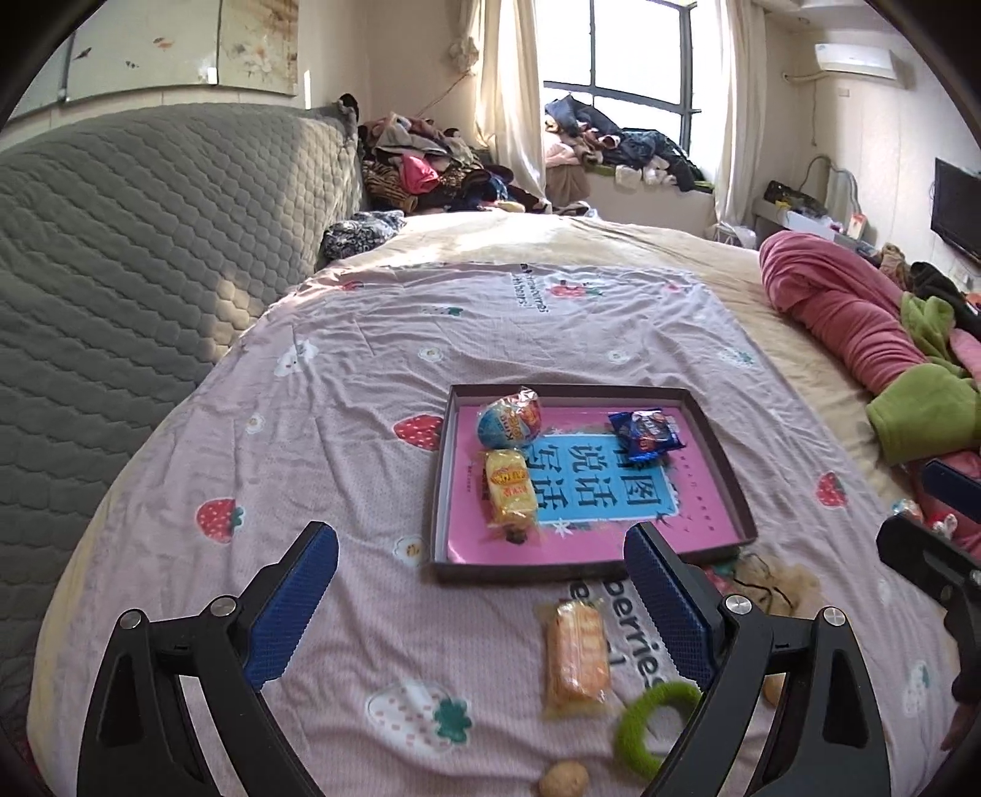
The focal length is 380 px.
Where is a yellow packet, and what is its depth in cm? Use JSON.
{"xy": [507, 488], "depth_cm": 33.8}
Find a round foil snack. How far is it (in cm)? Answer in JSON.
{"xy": [509, 417], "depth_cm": 37.7}
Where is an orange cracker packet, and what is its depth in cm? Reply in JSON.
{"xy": [577, 659], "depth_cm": 21.9}
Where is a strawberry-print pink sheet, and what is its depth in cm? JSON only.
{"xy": [368, 381], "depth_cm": 49.9}
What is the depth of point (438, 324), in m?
0.604
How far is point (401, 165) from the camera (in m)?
1.416
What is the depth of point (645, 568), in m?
0.096
